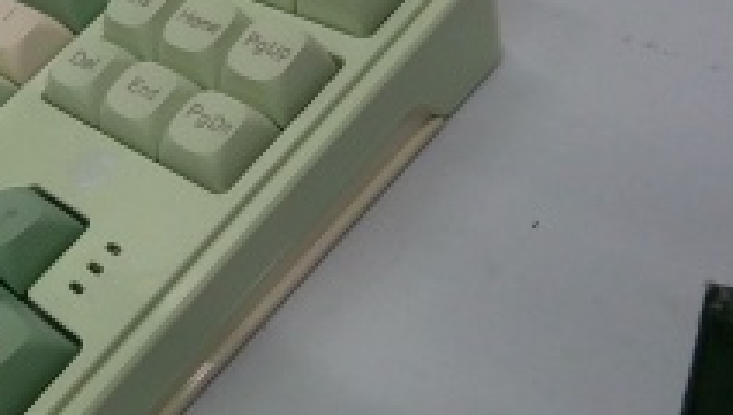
From the surface at (662, 164) to the keyboard at (271, 171) it is 8.3 centimeters.
The distance from the camera to the keyboard at (271, 171) is 14.2 centimeters.
The surface at (340, 250) lies at roughly 16.1 centimeters from the camera.
In camera coordinates, the surface at (77, 344) has a depth of 12.4 centimeters.
Measured from the camera, the surface at (662, 164) is 16.9 centimeters away.
In this image, the depth of the surface at (209, 119) is roughly 14.2 centimeters.
In the real scene, the surface at (267, 102) and the surface at (340, 250) are separated by 3.6 centimeters, point to point.
The estimated depth of the surface at (267, 102) from the camera is 14.7 centimeters.
